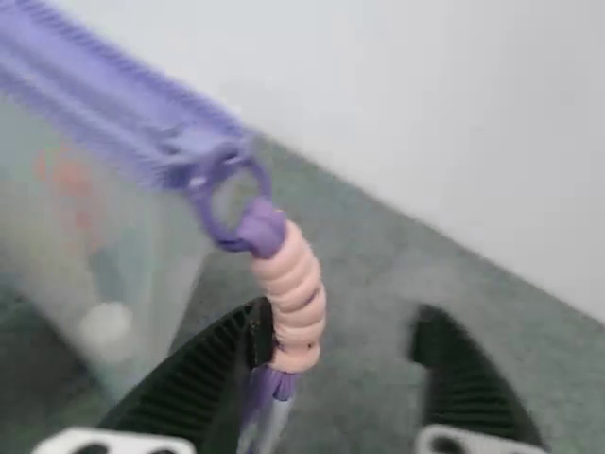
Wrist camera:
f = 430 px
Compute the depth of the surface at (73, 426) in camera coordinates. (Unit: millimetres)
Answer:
229 mm
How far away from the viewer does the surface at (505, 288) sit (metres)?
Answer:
0.445 m
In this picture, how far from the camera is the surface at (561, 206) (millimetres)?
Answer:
418 mm
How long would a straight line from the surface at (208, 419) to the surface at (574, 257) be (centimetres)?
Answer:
46.5 cm
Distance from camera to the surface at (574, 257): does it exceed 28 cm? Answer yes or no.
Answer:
yes
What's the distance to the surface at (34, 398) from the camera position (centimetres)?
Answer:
23.0 cm
